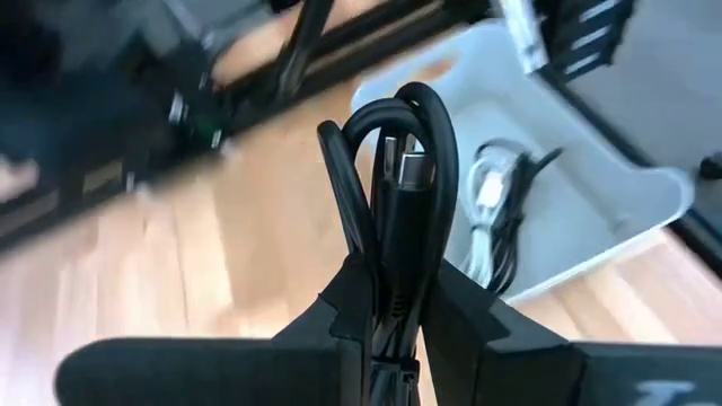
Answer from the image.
What's the camera depth reading for the plug at (412,175)? I need it in centimeters. Reply in plain English. -> Along the camera's viewing axis, the plug at (412,175) is 8.5 cm out.
Quick one: depth of the spot at (179,114)? I need it in centimeters. Reply in plain English. -> The spot at (179,114) appears at a camera distance of 38.9 cm.
Along the viewing direction, how far away is the spot at (671,191)? I need it in centimeters. Reply in plain English. -> The camera is separated from the spot at (671,191) by 20.4 cm.
How far does the spot at (686,253) sit from the spot at (310,100)? I need it in centimeters. Reply in plain English. -> Measured in 3D, the distance from the spot at (310,100) to the spot at (686,253) is 37.1 cm.
What's the depth to the spot at (467,170)? I need it in centimeters. Reply in plain English. -> In camera coordinates, the spot at (467,170) has a depth of 32.5 cm.
Distance between the plug at (412,175) and the spot at (179,114) please
I need it in centimeters. Reply in plain English. -> The real-world distance between the plug at (412,175) and the spot at (179,114) is approximately 38.1 cm.
